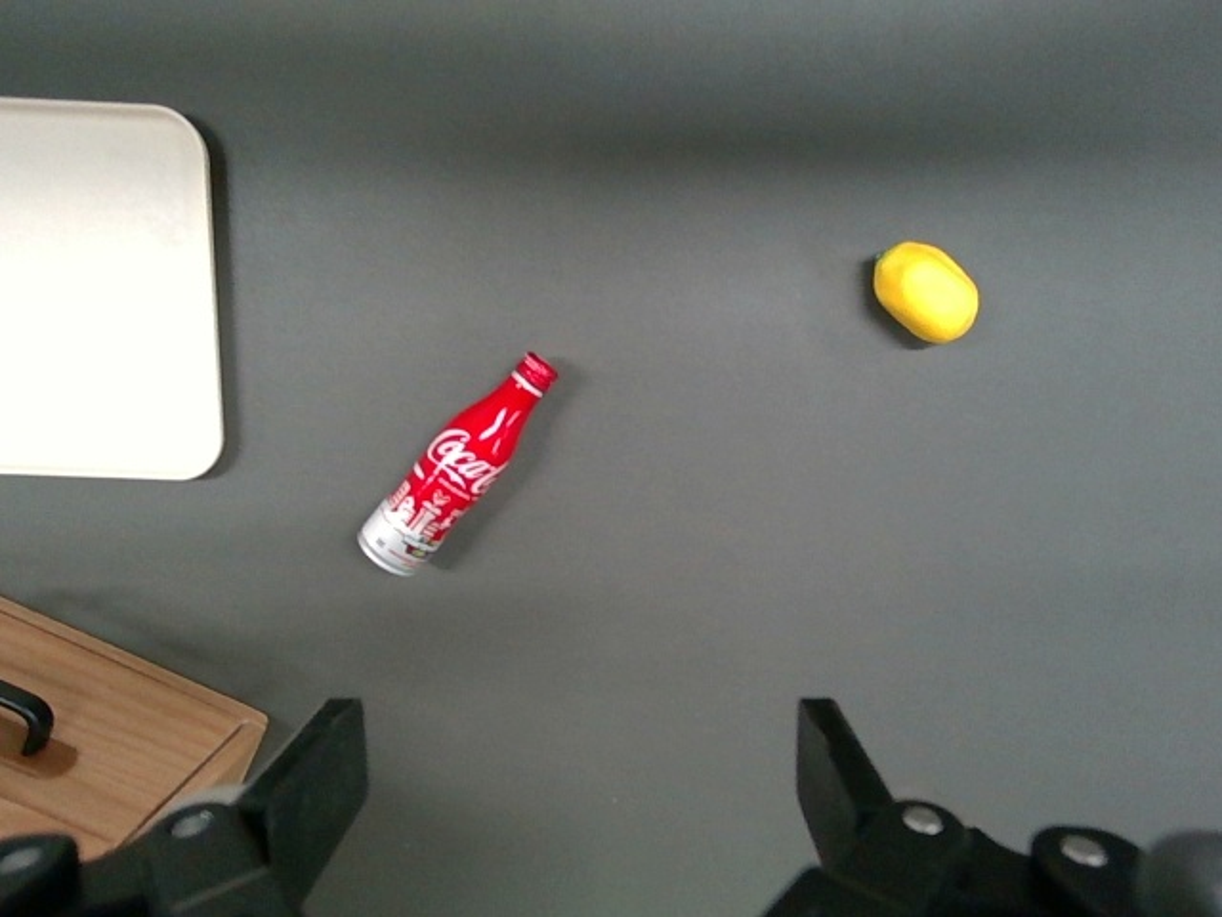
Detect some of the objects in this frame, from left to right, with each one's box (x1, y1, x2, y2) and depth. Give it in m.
- white tray: [0, 99, 223, 480], 0.551 m
- wooden box: [0, 598, 267, 858], 0.521 m
- red coca-cola bottle: [357, 353, 558, 575], 0.529 m
- yellow lemon: [873, 241, 980, 344], 0.510 m

